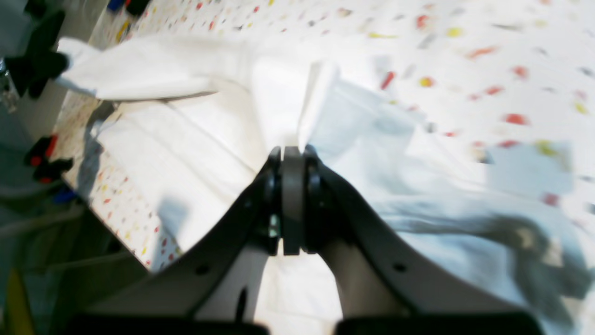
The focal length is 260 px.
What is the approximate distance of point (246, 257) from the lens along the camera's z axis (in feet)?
0.228

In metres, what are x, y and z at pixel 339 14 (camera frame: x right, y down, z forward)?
(0.045, -0.170, 0.281)

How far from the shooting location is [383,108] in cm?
23.0

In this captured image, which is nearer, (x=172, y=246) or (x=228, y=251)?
(x=228, y=251)

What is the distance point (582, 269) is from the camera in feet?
0.492

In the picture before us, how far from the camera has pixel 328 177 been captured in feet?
0.309

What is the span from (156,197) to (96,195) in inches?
7.09

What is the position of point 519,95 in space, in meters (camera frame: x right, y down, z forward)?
(0.162, -0.053, 0.185)

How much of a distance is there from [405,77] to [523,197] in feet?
0.427

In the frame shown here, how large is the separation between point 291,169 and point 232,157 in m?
0.231

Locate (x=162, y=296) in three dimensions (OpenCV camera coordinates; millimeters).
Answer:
(-26, 25, 49)

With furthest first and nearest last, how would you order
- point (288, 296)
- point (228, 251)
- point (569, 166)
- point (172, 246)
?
point (172, 246)
point (288, 296)
point (569, 166)
point (228, 251)

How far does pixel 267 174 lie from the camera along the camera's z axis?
96 mm

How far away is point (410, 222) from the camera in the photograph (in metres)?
0.195

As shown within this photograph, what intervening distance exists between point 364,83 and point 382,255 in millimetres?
218

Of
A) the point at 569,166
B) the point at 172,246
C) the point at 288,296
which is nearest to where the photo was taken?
the point at 569,166

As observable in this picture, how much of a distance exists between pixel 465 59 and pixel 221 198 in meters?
0.281

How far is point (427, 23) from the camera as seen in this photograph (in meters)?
0.230

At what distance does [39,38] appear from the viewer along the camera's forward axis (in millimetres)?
818

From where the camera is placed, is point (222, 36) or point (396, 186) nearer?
point (396, 186)

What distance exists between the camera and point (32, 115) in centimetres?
73.8

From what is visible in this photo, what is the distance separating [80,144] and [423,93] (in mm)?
653

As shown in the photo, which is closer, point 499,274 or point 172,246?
point 499,274
